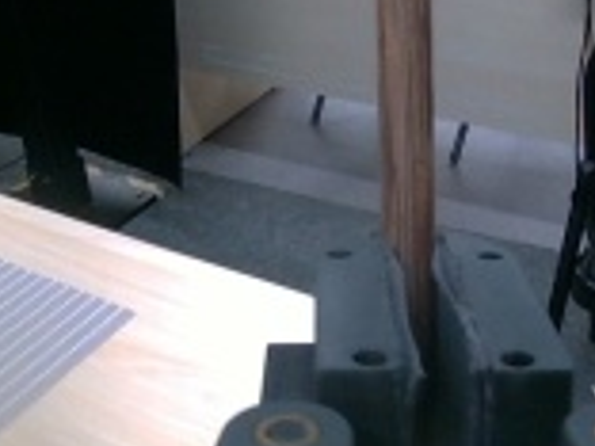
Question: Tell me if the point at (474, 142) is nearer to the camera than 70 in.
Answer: no

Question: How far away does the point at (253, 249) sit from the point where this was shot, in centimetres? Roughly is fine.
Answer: 178 cm

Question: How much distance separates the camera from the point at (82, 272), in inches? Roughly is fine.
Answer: 24 in

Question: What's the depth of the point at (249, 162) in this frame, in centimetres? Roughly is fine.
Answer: 210 cm

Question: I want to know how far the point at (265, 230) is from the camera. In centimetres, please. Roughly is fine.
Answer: 184 cm

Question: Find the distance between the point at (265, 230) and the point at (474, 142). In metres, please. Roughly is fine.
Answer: 0.64 m

